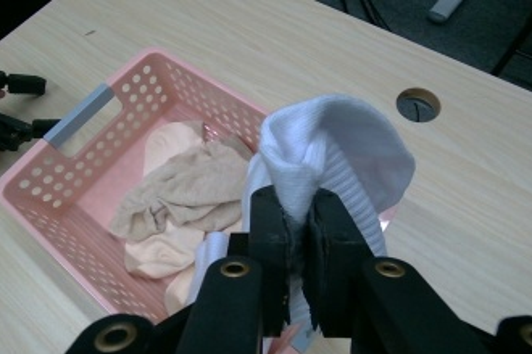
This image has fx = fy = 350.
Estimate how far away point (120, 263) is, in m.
0.36
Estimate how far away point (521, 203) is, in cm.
34.6
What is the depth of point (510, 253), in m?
0.33
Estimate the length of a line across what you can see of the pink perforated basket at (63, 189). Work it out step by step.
True span ≈ 21.6 cm
Opposite edges: (69, 271), (192, 68)
Apparent span = √((192 - 69)² + (271 - 68)²) = 237 px
